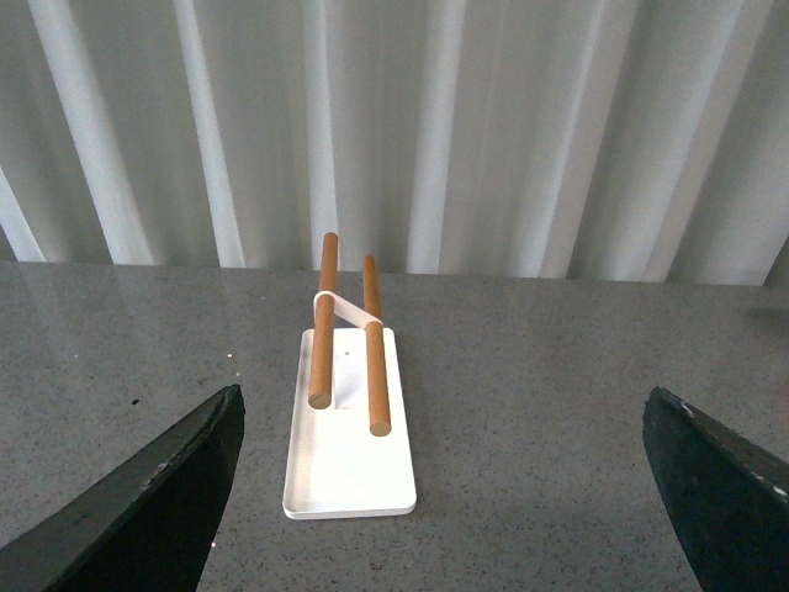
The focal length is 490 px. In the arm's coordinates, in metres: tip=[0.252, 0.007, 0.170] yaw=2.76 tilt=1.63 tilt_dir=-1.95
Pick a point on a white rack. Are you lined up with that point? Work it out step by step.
White rack: at (349, 432)
Where the gripper would land if lowered straight down: below the picture
Gap right in the picture: about -0.044 m
Gap up in the picture: about 0.276 m
Picture right, in the arm's axes = (cos(yaw), sin(yaw)) = (cos(2.76), sin(2.76)) = (-0.928, 0.372)
Picture up, in the arm's axes = (-sin(yaw), cos(yaw)) = (-0.372, -0.928)
Move = gap right * picture right + gap up * picture up = -0.044 * (-0.928, 0.372) + 0.276 * (-0.372, -0.928) = (-0.062, -0.272) m
New position = tip + move = (0.252, 0.007) + (-0.062, -0.272) = (0.190, -0.265) m
Distance to move = sqrt((-0.062)^2 + (-0.272)^2) = 0.279 m
Lined up (within 0.02 m)? 0.279 >= 0.02, so no
